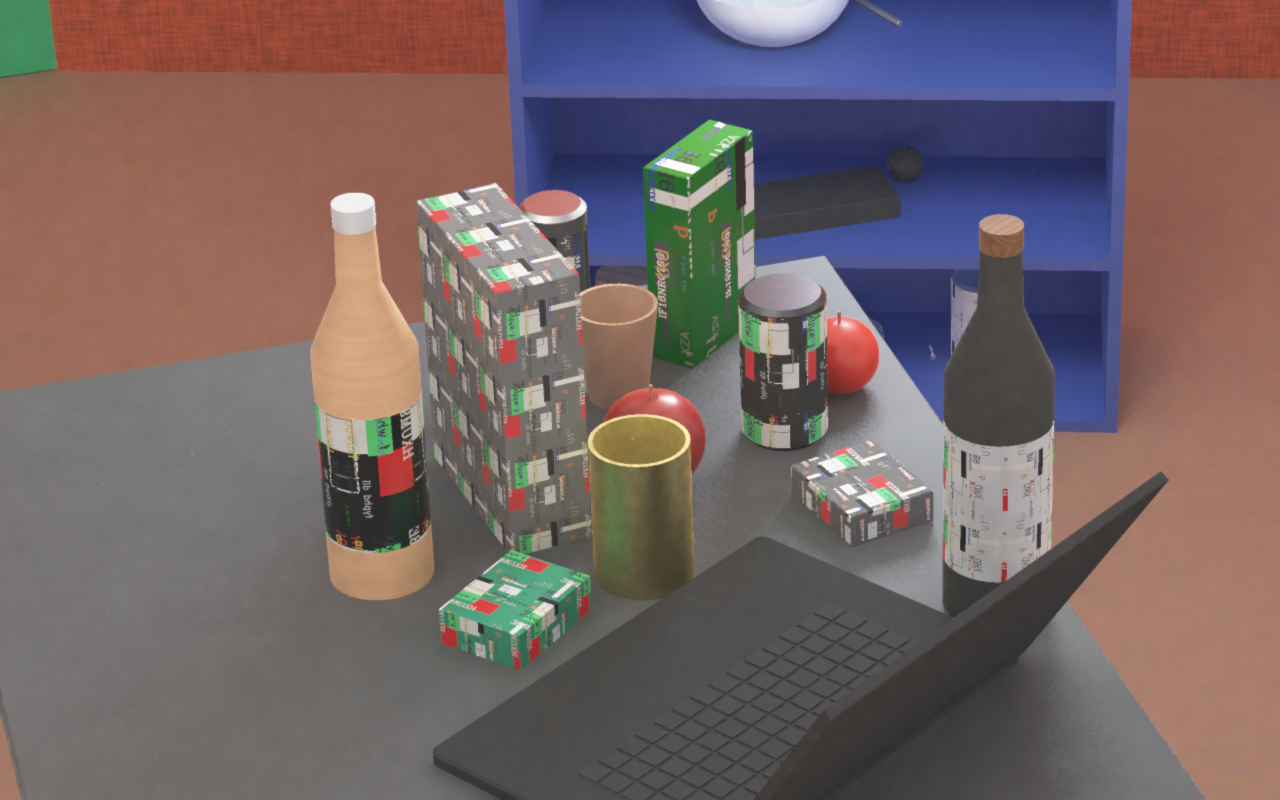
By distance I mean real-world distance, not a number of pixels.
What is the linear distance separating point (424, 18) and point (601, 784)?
285.2 cm

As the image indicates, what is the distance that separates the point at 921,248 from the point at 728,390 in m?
1.365

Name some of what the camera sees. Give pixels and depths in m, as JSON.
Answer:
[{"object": "bottle", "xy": [370, 423], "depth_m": 2.684}]

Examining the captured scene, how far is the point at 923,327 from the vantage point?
181.36 inches

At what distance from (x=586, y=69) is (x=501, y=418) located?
1.580 metres

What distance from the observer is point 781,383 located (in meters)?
2.884

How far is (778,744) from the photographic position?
8.414 ft

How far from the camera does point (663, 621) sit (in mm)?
2700

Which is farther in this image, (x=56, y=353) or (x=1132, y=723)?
(x=56, y=353)

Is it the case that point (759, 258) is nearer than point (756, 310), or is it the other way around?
point (756, 310)

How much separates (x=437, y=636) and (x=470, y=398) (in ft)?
0.629

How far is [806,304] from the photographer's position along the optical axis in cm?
286.4

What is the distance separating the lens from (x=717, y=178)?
9.799 ft

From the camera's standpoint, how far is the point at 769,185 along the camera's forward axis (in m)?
4.421

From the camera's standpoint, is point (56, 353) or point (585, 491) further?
point (56, 353)

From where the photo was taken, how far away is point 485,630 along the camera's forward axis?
2674 mm

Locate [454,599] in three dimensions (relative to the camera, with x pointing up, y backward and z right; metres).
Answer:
(-0.140, -2.700, -0.130)

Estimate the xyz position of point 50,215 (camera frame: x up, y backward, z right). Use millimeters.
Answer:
(239, -4971, -763)
